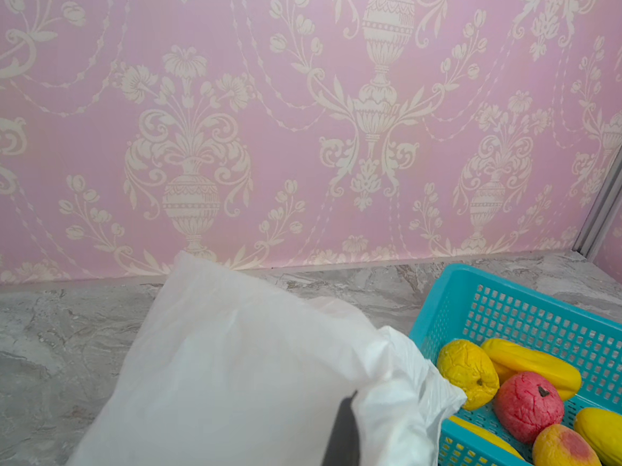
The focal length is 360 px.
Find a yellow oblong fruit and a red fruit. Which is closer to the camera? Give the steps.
Yellow oblong fruit: at (517, 358), depth ≈ 48.9 cm
Red fruit: at (527, 403), depth ≈ 42.4 cm
Compare the depths: 42.4 < 48.9
Answer: red fruit
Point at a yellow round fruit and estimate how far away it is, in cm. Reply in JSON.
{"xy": [463, 363], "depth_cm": 44.8}
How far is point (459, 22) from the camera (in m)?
0.58
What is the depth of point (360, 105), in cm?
59.1
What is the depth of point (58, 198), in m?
0.51
